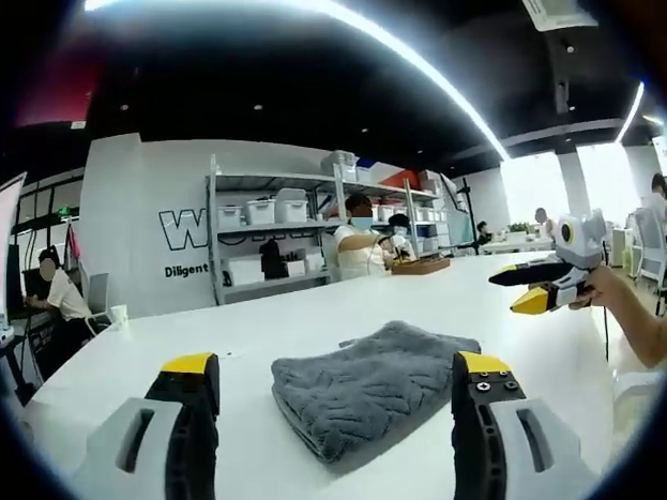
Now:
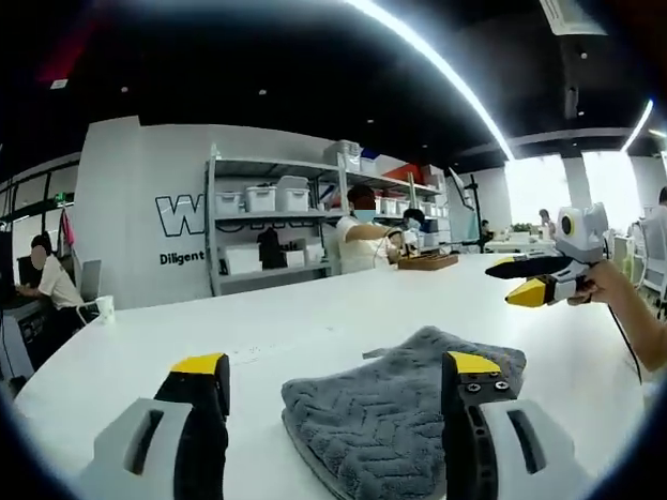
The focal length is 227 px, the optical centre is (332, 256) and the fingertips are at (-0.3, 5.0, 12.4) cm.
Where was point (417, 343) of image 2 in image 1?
[384, 333]
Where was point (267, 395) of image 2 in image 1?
[261, 376]
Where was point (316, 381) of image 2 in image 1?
[297, 360]
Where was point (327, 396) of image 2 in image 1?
[305, 370]
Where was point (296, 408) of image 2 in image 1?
[279, 377]
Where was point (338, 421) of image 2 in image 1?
[310, 385]
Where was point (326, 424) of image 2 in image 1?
[300, 387]
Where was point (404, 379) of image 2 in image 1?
[366, 359]
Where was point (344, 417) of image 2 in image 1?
[315, 382]
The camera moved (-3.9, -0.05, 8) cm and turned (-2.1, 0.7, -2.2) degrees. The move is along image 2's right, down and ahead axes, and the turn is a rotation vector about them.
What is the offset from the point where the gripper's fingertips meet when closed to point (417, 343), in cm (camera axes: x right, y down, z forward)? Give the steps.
Same point in image 1: (384, 333)
Lens distortion: too large to triangulate
Depth ≈ 27.4 cm
Right of the camera ≈ 11.3 cm
Down from the camera ≈ 11.5 cm
Offset = (right, down, depth) - fingertips = (11.3, 11.5, 27.4) - (-0.3, 5.0, 12.4) = (11.6, 6.5, 15.0) cm
Between the fingers? no
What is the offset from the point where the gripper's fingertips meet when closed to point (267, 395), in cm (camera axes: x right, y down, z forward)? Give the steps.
Same point in image 1: (261, 376)
Lens distortion: too large to triangulate
Depth ≈ 24.0 cm
Right of the camera ≈ -8.3 cm
Down from the camera ≈ 17.5 cm
Offset = (right, down, depth) - fingertips = (-8.3, 17.5, 24.0) - (-0.3, 5.0, 12.4) = (-8.0, 12.5, 11.6) cm
Between the fingers? no
